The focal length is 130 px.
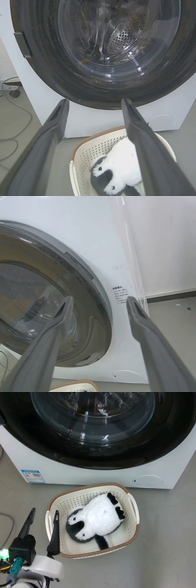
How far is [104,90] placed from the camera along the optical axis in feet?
1.369

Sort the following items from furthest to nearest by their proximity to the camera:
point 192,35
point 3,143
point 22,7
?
point 3,143 > point 192,35 > point 22,7

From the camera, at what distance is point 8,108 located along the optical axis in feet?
2.864

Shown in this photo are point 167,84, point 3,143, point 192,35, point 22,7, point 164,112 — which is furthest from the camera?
point 3,143

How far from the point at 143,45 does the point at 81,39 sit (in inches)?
7.42

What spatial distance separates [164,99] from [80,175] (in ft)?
1.293

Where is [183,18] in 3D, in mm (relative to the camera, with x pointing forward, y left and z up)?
(302, -204, 191)

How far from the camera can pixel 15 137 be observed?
27.15 inches

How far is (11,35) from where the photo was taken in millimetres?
324

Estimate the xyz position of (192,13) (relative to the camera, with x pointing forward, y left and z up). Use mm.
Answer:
(290, -219, 194)

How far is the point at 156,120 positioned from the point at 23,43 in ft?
1.788

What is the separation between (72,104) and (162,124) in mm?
398

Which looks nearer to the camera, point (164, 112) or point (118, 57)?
point (118, 57)

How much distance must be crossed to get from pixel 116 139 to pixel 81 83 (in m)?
0.265

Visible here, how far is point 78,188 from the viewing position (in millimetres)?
359

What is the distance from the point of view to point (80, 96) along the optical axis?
16.48 inches

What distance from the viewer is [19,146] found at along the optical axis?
0.647 metres

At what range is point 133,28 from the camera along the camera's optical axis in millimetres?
367

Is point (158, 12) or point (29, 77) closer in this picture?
point (158, 12)

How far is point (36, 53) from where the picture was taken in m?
0.333

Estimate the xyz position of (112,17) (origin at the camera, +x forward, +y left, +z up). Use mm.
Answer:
(348, -39, 215)

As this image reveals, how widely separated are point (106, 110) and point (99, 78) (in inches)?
4.44

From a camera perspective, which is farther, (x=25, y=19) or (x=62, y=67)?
(x=62, y=67)
